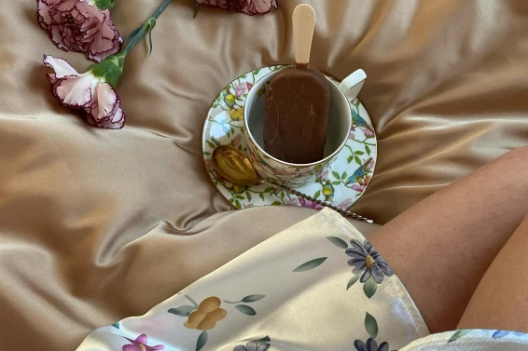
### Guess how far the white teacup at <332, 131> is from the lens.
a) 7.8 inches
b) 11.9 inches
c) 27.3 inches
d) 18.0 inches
c

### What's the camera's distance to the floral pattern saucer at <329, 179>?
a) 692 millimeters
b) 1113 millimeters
a

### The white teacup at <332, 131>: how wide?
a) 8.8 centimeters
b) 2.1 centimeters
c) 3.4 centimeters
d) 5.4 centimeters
a

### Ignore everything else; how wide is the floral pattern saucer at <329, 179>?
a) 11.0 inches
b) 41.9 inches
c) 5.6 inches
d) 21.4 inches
c

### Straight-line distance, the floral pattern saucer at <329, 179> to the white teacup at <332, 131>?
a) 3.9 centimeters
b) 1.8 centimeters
a

